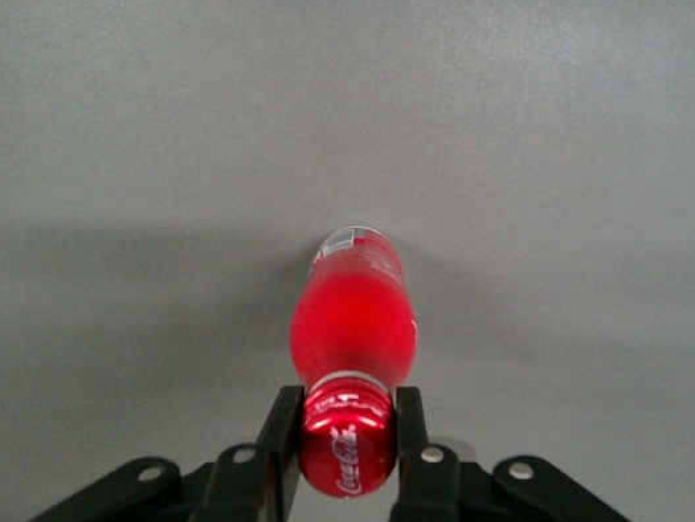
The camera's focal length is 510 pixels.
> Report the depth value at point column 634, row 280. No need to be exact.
314 millimeters
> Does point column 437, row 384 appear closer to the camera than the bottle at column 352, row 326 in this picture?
no
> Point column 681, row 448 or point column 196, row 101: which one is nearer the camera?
point column 196, row 101
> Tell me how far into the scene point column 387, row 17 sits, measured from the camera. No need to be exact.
277 millimeters
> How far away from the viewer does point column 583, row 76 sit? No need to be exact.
283 millimeters
